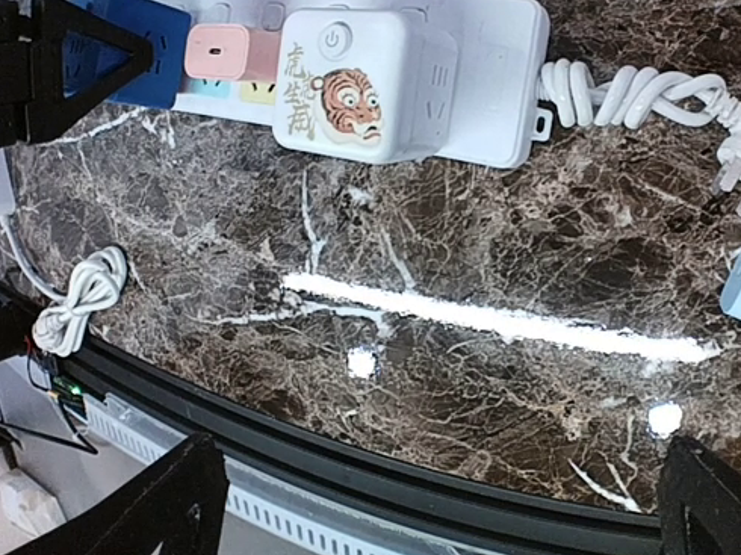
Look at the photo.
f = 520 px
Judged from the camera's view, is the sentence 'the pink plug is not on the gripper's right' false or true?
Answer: true
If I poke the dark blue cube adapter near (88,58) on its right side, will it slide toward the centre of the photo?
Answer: no
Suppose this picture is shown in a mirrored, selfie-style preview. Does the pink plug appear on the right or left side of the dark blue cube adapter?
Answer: left
